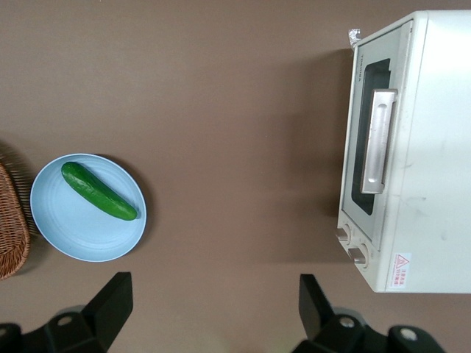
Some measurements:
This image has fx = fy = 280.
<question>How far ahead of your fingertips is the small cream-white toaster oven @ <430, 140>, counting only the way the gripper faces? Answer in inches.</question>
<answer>Approximately 7.6 inches.</answer>
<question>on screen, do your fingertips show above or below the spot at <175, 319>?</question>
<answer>In the picture, the fingertips are above the spot at <175, 319>.</answer>
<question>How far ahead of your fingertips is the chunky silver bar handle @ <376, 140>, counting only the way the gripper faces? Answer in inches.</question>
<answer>Approximately 8.3 inches.</answer>
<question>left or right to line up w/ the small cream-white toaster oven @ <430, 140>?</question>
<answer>The answer is right.</answer>
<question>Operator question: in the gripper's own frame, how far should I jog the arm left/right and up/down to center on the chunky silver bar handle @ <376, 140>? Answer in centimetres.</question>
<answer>In gripper coordinates, pointing the fingers straight at the chunky silver bar handle @ <376, 140> calls for a shift of 18.1 centimetres to the right and 7.2 centimetres up.</answer>
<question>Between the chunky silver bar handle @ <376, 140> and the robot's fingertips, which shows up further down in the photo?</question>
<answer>In the photo, the robot's fingertips appear further down.</answer>
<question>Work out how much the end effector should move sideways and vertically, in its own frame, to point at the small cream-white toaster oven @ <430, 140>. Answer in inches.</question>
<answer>It's 9.4 inches to the right and 2.9 inches up in the gripper's frame.</answer>
